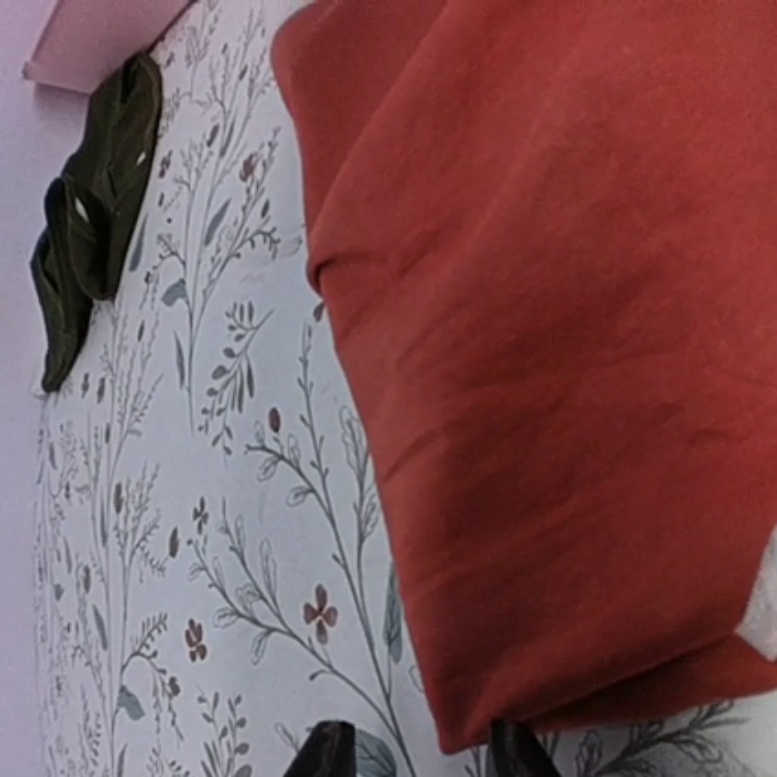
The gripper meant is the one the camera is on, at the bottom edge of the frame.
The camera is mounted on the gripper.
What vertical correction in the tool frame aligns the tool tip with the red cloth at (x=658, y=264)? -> Up 7.2 cm.
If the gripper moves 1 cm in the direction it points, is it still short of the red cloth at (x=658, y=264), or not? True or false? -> True.
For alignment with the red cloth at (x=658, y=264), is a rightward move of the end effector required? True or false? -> True.
